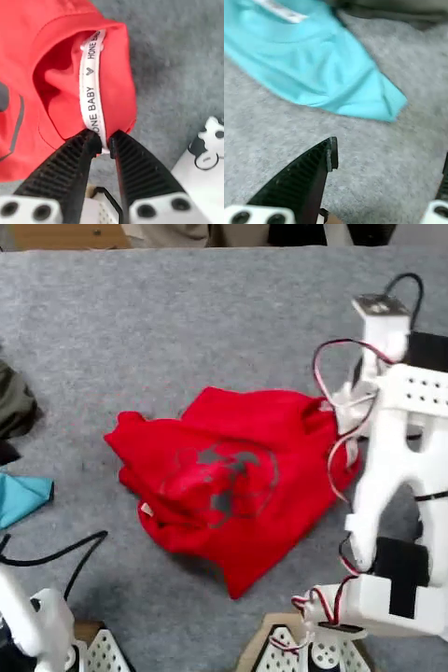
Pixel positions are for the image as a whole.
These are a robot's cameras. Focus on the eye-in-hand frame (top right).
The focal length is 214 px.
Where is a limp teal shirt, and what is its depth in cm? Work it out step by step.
Pixel: (318, 73)
Endpoints: (273, 92), (331, 14)
Size in the image = sqrt((331 - 273)**2 + (92 - 14)**2) = 97 px
Real size ~ 8.9 cm
Depth = focal length * real size / size in the image = 214 * 8.9 / 97 = 19.6 cm
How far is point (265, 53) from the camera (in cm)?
19.1
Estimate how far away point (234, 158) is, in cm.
23.7
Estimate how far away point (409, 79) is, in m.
0.220
